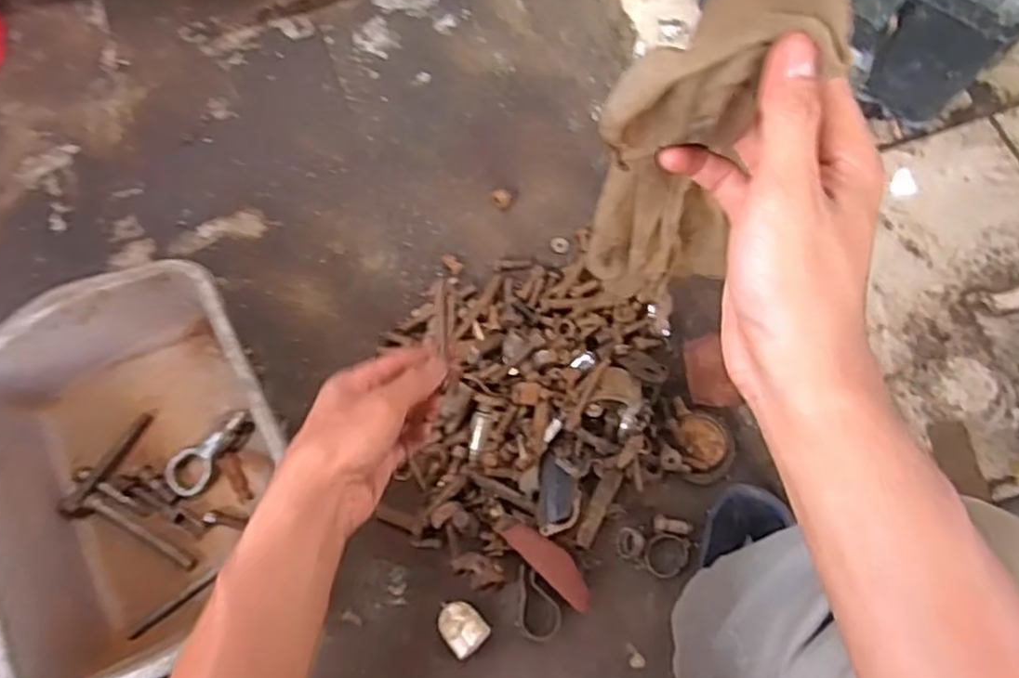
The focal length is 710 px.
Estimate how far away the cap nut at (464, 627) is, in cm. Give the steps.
Edge pixels: (443, 605), (478, 650)
Actual span: about 5.5 cm
Span in pixels = sqrt((478 - 443)^2 + (650 - 605)^2) = 57 px
Distance = focal length * actual span / span in pixels = 710 * 5.5 / 57 = 68.5 cm
